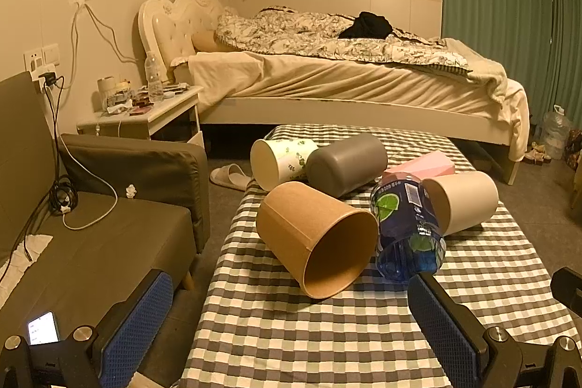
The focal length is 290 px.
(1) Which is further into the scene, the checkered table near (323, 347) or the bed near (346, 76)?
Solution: the bed
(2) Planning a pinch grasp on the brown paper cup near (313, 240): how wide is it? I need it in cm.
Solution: 7.4 cm
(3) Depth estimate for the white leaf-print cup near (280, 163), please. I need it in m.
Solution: 0.362 m
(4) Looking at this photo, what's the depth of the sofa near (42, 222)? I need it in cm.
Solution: 62.3 cm
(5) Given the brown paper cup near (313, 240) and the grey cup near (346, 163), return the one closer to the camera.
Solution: the brown paper cup
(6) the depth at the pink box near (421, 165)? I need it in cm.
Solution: 34.5 cm
